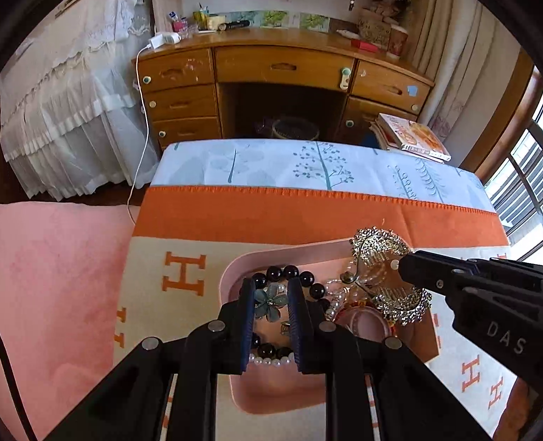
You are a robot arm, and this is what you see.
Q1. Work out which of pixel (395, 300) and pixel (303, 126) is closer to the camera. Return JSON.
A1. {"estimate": "pixel (395, 300)"}

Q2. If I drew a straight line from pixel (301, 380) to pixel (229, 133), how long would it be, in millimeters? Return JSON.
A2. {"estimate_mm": 1022}

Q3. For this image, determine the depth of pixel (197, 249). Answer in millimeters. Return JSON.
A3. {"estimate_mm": 218}

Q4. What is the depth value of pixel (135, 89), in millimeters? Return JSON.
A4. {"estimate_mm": 693}

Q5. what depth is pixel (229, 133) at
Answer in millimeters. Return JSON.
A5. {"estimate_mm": 975}

